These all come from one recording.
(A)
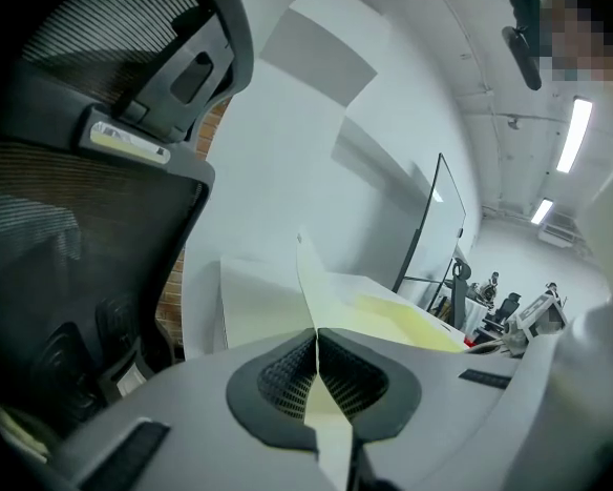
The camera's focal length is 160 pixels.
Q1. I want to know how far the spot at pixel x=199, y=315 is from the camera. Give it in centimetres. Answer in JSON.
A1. {"estimate_cm": 51.6}

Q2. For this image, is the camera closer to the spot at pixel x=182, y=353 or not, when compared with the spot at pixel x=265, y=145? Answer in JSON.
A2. {"estimate": false}

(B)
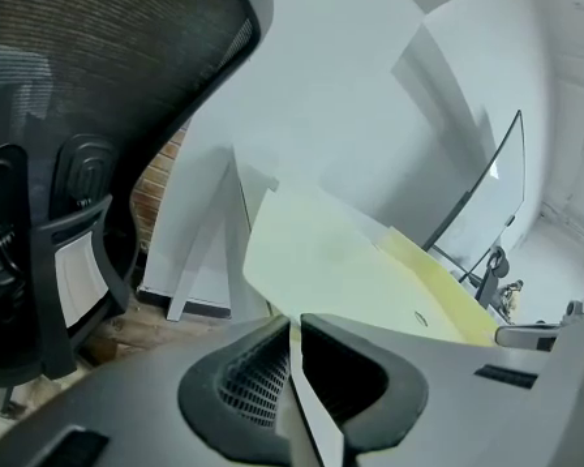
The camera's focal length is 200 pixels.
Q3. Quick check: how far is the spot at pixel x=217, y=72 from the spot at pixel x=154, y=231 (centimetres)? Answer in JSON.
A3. {"estimate_cm": 51.3}

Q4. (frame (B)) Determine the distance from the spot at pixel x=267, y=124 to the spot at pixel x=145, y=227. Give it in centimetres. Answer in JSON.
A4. {"estimate_cm": 65.0}

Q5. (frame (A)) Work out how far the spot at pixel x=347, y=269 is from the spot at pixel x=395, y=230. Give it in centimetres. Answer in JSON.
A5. {"estimate_cm": 54.6}

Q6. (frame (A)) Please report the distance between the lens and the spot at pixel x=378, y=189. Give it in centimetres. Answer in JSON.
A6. {"estimate_cm": 98.4}

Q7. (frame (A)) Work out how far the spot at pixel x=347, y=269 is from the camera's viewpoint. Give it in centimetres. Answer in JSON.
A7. {"estimate_cm": 107.4}

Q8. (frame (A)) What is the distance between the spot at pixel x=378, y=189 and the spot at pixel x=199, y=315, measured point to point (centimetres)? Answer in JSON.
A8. {"estimate_cm": 120.2}

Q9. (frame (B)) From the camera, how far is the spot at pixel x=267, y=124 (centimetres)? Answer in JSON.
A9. {"estimate_cm": 47.8}

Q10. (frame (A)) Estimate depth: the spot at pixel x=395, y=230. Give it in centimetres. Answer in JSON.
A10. {"estimate_cm": 119.8}

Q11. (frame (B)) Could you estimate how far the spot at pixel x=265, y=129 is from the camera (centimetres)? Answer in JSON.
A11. {"estimate_cm": 48.5}

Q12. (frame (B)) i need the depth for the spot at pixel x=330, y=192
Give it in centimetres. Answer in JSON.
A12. {"estimate_cm": 88.1}

